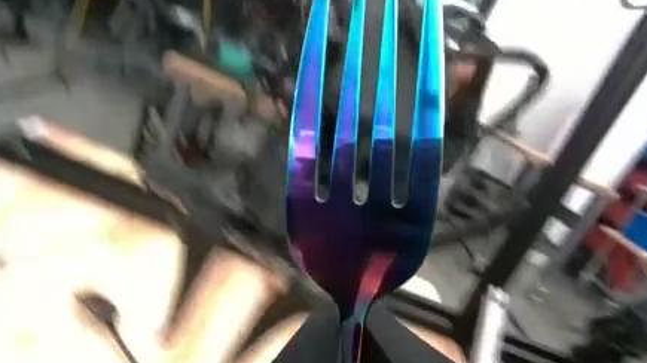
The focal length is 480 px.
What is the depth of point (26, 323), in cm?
42.9
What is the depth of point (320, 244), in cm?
9.1
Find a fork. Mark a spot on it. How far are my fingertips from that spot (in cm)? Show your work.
Where the fingertips would meet: at (350, 326), depth ≈ 11.0 cm
Fork: at (357, 238), depth ≈ 9.0 cm
Forward = object depth - fingertip depth = 9.0 - 11.0 = -2.0 cm
Right of the fingertips ≈ 0.0 cm
Down from the fingertips ≈ -2.0 cm
Total distance = sqrt(forward^2 + right^2 + down^2) = sqrt((-2.0)^2 + 0.0^2 + (-2.0)^2) = 2.8 cm
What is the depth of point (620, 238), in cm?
355.8
